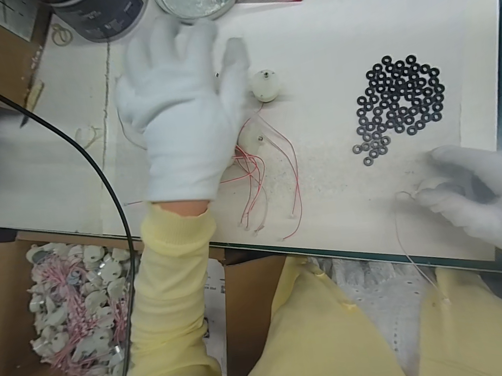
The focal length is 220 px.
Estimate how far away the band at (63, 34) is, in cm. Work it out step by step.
Edges: (59, 24), (59, 46)
Physical span ≈ 3.3 cm
Span in pixels = 46 − 24 = 22 px
Distance from the camera = focal length × physical span / span in pixels = 220 × 3.3 / 22 = 33.0 cm
